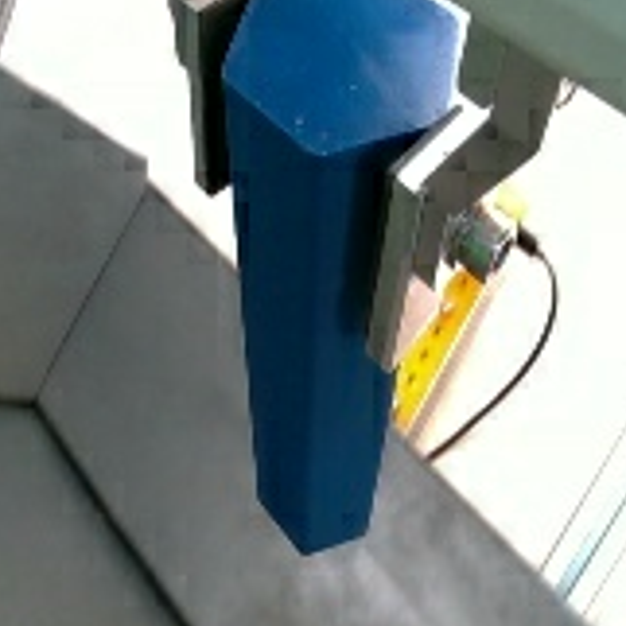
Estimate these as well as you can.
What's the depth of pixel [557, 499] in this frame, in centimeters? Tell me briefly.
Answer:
The estimated depth of pixel [557, 499] from the camera is 52.8 centimeters.
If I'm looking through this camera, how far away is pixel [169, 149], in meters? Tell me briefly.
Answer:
Pixel [169, 149] appears at a camera distance of 0.731 meters.
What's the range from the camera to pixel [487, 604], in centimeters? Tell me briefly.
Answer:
The depth of pixel [487, 604] is 42.4 centimeters.
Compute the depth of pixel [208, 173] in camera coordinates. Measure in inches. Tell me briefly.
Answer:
Pixel [208, 173] has a depth from the camera of 5.9 inches.
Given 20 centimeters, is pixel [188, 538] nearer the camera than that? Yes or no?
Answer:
no
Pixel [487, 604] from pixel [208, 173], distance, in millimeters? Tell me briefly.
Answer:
Measured point to point, pixel [487, 604] and pixel [208, 173] are 359 millimeters apart.
